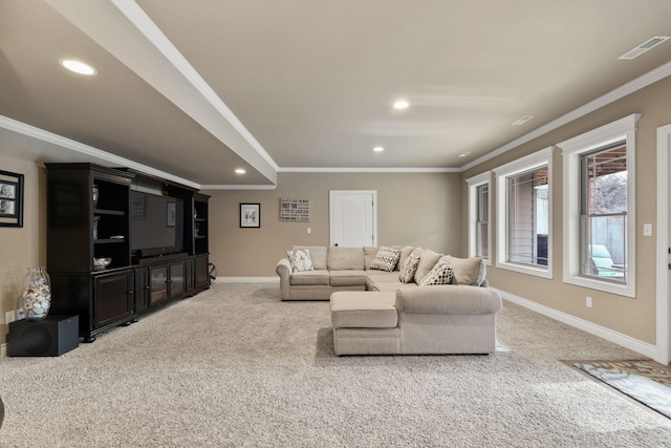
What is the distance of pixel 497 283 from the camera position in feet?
18.2

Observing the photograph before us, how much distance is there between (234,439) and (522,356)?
8.11ft

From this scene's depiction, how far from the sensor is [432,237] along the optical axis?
712cm

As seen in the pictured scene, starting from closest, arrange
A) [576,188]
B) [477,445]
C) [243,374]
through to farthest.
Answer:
[477,445] < [243,374] < [576,188]

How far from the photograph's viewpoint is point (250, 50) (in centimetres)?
240

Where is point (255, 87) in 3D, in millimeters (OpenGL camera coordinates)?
(-742, 1260, -3027)

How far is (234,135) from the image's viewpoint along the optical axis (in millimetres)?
4039

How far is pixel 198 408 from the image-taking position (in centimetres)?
205

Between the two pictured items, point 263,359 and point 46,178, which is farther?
point 46,178

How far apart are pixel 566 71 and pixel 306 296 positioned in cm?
419

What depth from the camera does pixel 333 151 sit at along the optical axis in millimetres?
5566

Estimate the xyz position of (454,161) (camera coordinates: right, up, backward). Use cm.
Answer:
(233, 123, -641)

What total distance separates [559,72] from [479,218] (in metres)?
4.08

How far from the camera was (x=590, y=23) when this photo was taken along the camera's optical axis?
83.3 inches

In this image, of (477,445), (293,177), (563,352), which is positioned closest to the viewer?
(477,445)

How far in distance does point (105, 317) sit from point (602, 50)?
5.15m

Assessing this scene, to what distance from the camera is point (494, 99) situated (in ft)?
11.0

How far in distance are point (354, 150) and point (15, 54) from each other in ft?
13.9

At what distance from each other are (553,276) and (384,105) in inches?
120

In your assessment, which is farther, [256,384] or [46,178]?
[46,178]

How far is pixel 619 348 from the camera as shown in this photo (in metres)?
3.08

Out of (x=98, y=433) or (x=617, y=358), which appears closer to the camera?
(x=98, y=433)

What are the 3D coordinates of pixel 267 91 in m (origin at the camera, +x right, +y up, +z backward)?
(-0.65, 1.26, -3.12)
